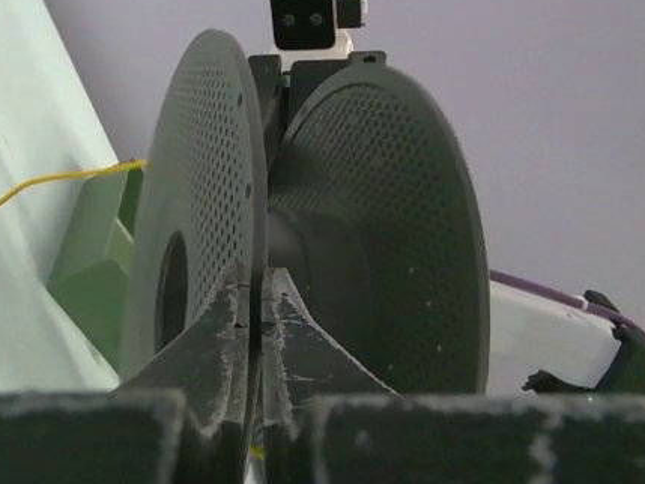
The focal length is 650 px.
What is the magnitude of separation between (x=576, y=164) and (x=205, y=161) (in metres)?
0.777

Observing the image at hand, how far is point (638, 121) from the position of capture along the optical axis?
0.840 metres

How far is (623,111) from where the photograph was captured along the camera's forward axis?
2.750 feet

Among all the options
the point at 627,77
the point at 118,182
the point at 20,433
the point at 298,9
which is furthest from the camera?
the point at 627,77

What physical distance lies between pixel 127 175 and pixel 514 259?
1.709 feet

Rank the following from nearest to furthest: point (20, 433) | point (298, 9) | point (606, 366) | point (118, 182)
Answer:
point (20, 433)
point (298, 9)
point (606, 366)
point (118, 182)

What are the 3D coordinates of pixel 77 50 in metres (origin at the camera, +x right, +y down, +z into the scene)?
(-0.332, -0.259, 0.834)

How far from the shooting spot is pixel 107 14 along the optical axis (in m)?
0.823

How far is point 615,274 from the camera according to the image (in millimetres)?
885

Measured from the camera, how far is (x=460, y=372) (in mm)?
175

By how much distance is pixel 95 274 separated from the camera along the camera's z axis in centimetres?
52.8

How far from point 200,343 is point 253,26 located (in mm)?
791

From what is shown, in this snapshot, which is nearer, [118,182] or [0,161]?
[0,161]

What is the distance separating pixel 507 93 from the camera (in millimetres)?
837

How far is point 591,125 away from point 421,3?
0.872 ft

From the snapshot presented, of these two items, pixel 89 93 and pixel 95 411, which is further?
pixel 89 93

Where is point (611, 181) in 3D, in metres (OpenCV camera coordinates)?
(0.368, -0.080, 0.858)

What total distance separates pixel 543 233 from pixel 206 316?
82.9cm

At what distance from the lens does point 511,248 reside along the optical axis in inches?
34.69

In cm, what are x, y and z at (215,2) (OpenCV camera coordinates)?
(-14.0, -31.4, 81.8)

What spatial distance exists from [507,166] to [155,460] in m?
0.867

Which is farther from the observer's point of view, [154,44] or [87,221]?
[154,44]

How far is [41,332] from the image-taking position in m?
0.503
